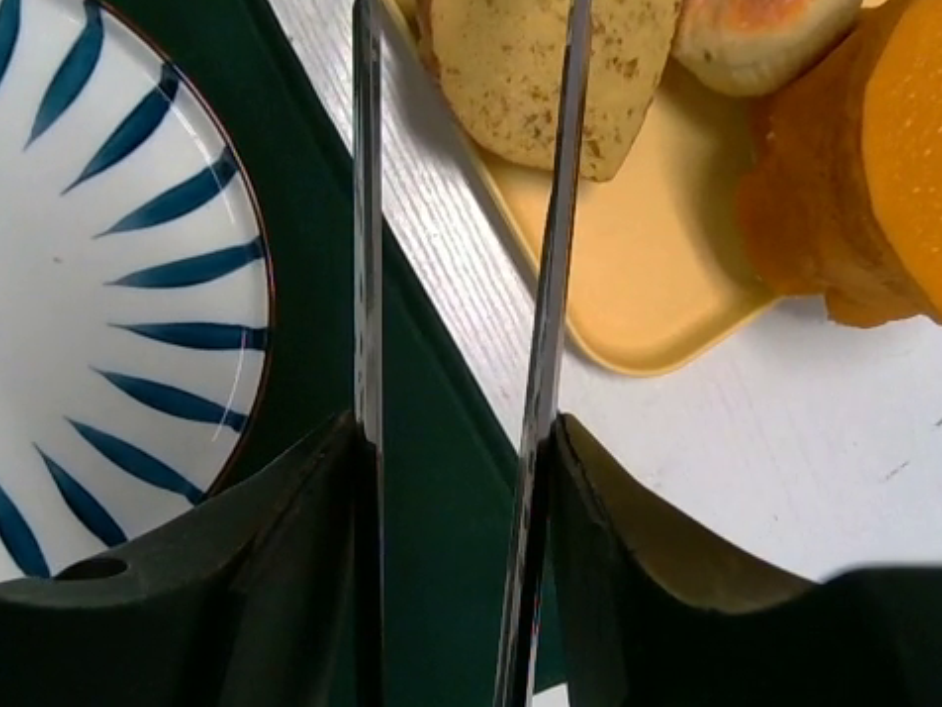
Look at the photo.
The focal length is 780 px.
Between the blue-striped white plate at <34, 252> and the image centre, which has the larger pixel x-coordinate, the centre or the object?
The centre.
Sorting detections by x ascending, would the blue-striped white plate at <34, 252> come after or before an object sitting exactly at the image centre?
Before.
